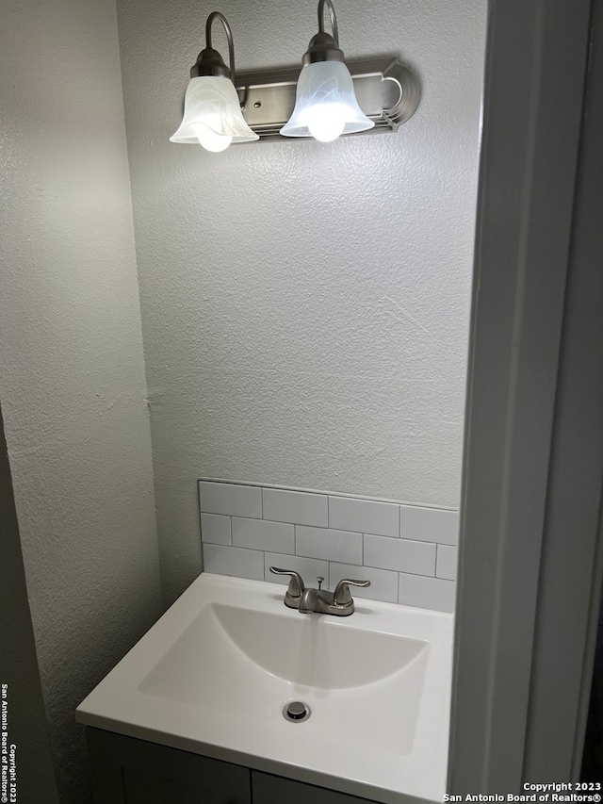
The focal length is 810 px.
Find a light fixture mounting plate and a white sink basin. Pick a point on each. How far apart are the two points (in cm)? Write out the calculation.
Light fixture mounting plate: at (370, 90), depth ≈ 147.8 cm
White sink basin: at (281, 664), depth ≈ 164.9 cm
Difference across the image ≈ 111.5 cm
Depth difference = 164.9 - 147.8 = 17.1 cm
Straight-line distance = √(difference across the image² + depth difference²) = √(111.5² + 17.1²) = 112.8 cm
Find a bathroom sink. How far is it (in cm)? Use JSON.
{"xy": [297, 670], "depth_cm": 163.8}
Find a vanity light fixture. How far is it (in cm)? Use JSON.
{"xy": [294, 94], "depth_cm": 153.0}
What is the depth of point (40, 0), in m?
1.399
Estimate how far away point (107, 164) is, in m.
1.602
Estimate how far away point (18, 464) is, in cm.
140.2
